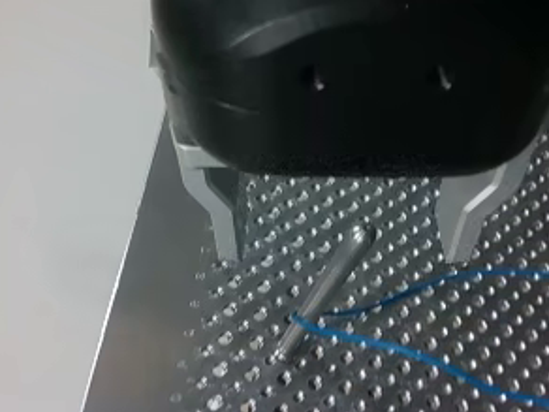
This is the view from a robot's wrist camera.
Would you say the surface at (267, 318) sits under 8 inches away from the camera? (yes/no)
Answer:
no
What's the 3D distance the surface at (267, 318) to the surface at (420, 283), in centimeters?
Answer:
About 11.9 centimeters.
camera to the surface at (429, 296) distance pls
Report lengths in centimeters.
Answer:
41.1 centimeters, roughly.
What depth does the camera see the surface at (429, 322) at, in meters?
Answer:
I'd say 0.398 meters.
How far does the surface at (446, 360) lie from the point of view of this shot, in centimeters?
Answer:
The camera is 38.7 centimeters from the surface at (446, 360).
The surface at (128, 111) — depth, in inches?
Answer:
Close to 17.4 inches.
